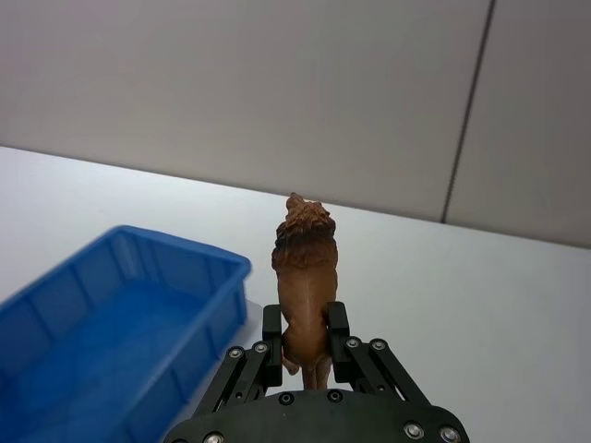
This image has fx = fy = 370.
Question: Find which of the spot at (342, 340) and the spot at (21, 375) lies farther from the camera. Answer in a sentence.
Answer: Between the spot at (342, 340) and the spot at (21, 375), the one lying at greater depth is the spot at (21, 375).

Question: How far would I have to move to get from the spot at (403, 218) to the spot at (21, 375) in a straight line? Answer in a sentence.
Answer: Going straight from the spot at (403, 218) to the spot at (21, 375) covers 18.8 in.

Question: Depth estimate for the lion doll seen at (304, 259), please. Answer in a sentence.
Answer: The picture puts the lion doll seen at (304, 259) at a depth of 6.6 in.

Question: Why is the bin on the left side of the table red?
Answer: The bin on the left is actually blue, not red.

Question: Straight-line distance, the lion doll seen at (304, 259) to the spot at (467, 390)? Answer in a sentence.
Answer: The straight-line distance between the lion doll seen at (304, 259) and the spot at (467, 390) is 9.4 in.

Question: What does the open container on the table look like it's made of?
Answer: Probably plastic.

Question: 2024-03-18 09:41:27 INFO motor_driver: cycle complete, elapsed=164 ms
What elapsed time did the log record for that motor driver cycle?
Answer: The log recorded an elapsed time of 164 ms.

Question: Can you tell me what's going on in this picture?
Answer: A black gripper is holding a brown animal figurine with a darker mane over a white table, with a blue bin to the left and a pale panelled wall behind.

